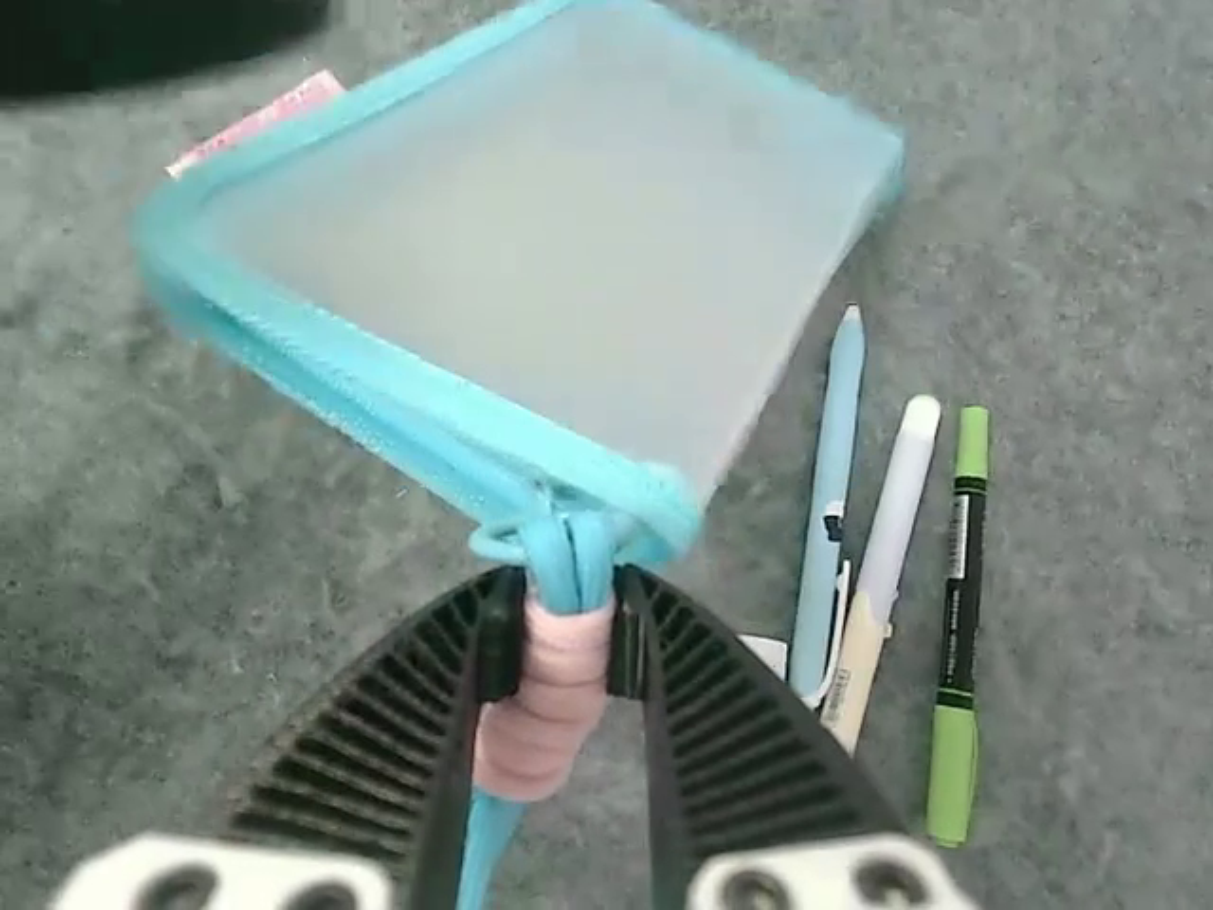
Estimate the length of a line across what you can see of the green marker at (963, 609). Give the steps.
Physical size ~ 13.9 cm
Edge pixels: (947, 846), (978, 405)
Size in the image = sqrt((978 - 947)**2 + (846 - 405)**2) = 442 px
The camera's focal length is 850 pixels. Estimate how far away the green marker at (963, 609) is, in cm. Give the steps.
Depth = focal length * physical size / size in the image = 850 * 13.9 / 442 = 26.7 cm
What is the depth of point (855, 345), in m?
0.288
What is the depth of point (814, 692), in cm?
26.3
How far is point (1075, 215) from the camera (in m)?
0.314
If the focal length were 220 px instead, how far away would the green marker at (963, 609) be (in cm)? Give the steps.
Depth = focal length * physical size / size in the image = 220 * 13.9 / 442 = 6.9 cm
